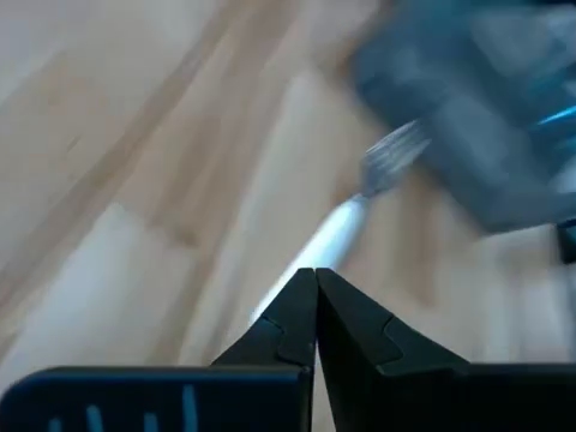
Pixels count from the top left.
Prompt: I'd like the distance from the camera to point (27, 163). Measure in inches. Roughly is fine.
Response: 5 in

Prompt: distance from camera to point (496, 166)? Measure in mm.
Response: 268 mm

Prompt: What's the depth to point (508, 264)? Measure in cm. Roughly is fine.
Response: 30 cm

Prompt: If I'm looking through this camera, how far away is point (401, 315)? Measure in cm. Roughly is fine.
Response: 20 cm

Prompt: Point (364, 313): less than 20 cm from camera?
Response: Yes

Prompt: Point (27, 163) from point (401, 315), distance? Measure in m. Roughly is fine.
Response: 0.18 m

